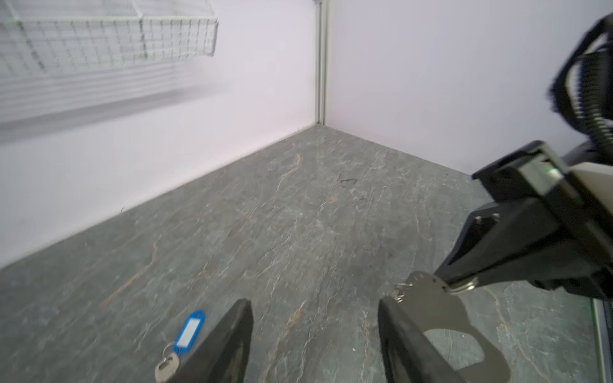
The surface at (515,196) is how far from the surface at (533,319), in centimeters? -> 25.4 centimeters
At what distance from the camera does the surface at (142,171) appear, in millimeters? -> 479 millimeters
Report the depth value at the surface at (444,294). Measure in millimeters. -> 149 millimeters
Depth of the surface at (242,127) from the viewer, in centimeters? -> 63.1 centimeters
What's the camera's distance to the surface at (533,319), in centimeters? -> 28.4 centimeters
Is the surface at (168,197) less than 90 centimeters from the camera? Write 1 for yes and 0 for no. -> 1
